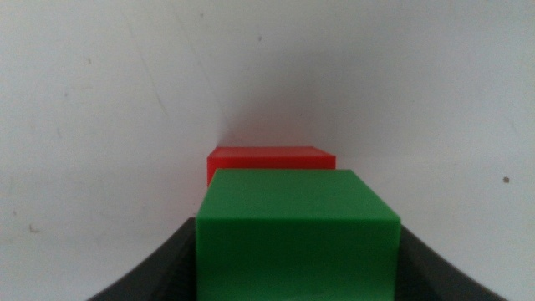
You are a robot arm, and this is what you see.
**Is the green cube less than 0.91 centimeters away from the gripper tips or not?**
No.

